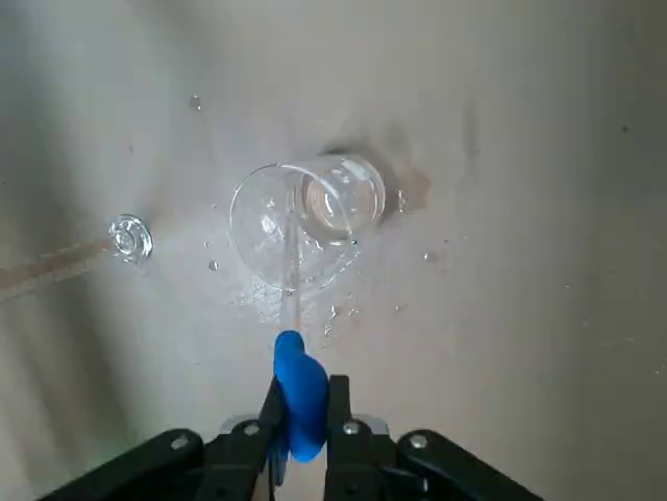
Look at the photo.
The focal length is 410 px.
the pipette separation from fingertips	1 in
